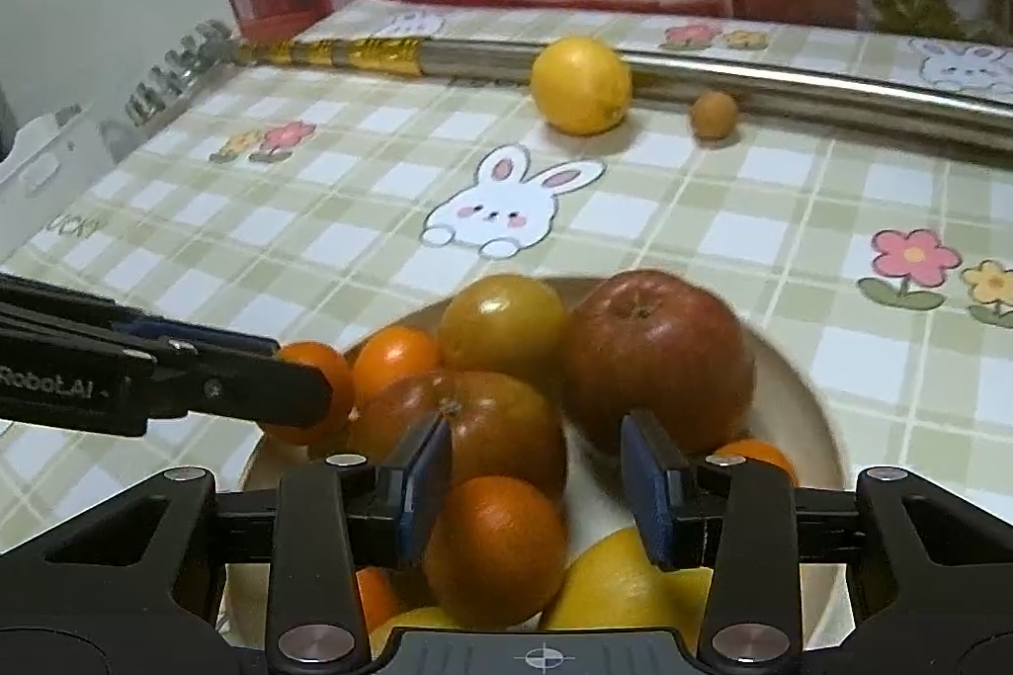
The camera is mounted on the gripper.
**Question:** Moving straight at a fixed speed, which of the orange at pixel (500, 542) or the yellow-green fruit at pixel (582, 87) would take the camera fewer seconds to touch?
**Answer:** The orange

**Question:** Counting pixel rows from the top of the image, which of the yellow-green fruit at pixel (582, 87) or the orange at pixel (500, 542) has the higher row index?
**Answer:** The orange

